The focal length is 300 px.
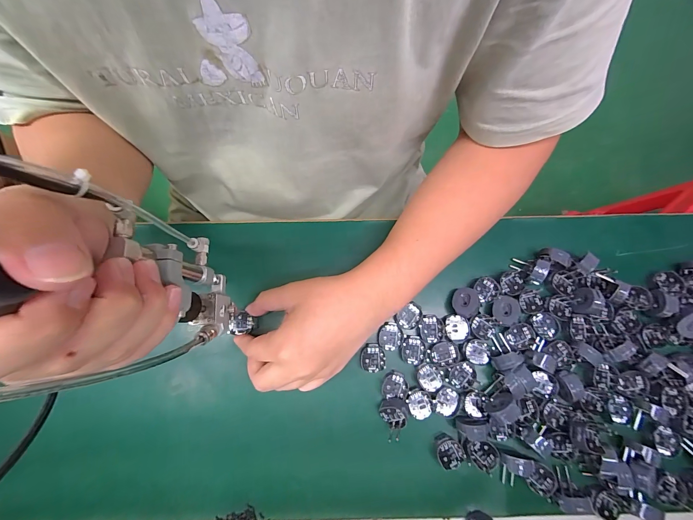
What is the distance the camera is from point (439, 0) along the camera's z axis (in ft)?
0.60

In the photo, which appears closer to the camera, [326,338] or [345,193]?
[326,338]

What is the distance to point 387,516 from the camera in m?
0.28

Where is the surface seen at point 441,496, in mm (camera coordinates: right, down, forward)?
(91, 226, 288)

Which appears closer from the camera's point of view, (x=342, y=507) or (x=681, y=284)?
(x=342, y=507)

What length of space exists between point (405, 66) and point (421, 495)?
0.38m

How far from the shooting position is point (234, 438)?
29.6 cm

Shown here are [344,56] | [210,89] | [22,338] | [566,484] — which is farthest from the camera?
[566,484]

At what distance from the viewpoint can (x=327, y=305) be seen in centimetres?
25.9

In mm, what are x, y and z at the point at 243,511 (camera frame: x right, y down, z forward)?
(-97, 237, 284)

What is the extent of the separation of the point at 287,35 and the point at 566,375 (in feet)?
1.23

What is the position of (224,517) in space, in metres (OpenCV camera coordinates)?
(-0.114, 0.242, 0.283)

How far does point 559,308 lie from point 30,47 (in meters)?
0.49

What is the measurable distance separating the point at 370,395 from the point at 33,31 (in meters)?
0.38

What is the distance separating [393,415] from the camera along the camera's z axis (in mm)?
288

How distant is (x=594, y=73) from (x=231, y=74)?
28.6 centimetres

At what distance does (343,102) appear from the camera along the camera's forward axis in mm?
245

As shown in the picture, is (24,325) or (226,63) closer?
(24,325)

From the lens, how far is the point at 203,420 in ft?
1.00

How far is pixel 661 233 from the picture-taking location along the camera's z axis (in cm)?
33.4

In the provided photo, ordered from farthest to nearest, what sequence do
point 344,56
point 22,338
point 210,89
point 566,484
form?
point 566,484 > point 210,89 > point 344,56 > point 22,338

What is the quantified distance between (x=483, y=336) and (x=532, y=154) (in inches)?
7.49

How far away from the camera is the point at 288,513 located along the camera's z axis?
0.28 m
